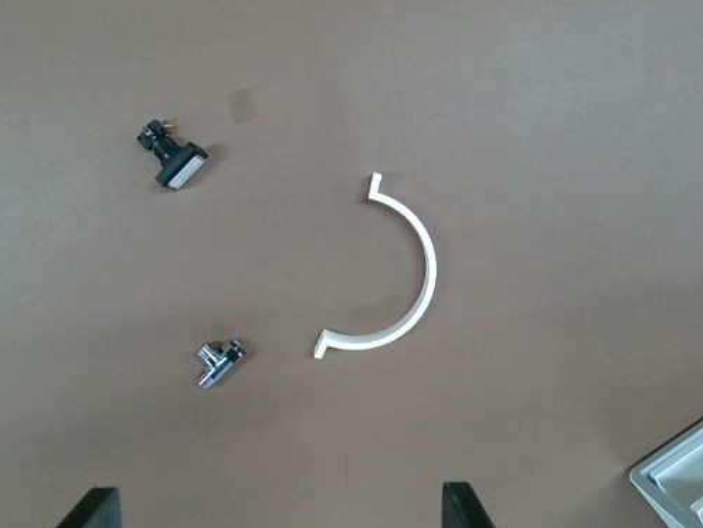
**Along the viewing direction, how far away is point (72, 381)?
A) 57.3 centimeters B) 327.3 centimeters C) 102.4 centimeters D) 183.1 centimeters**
A) 57.3 centimeters

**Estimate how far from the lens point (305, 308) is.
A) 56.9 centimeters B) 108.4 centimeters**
A) 56.9 centimeters

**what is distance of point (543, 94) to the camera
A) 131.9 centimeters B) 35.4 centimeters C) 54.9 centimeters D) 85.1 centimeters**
C) 54.9 centimeters

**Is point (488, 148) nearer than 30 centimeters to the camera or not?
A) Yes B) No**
B) No

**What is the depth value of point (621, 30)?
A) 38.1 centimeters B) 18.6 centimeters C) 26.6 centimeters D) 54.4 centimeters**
D) 54.4 centimeters

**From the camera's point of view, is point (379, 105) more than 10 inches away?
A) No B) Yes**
B) Yes

